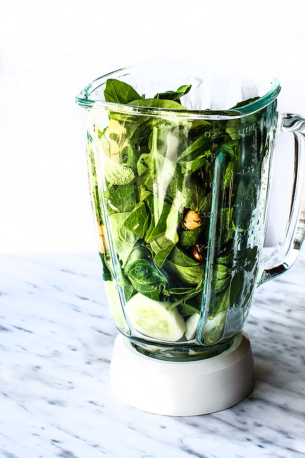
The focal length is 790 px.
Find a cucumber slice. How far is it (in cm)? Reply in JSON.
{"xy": [154, 318], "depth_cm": 57.7}
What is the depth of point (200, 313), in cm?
58.4
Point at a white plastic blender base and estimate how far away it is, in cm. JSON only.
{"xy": [181, 380], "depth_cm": 59.1}
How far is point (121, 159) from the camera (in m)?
0.551
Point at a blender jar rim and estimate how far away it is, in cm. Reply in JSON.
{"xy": [175, 112], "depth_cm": 52.3}
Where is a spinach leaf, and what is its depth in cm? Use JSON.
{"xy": [157, 104], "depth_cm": 56.7}
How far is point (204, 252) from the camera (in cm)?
56.1
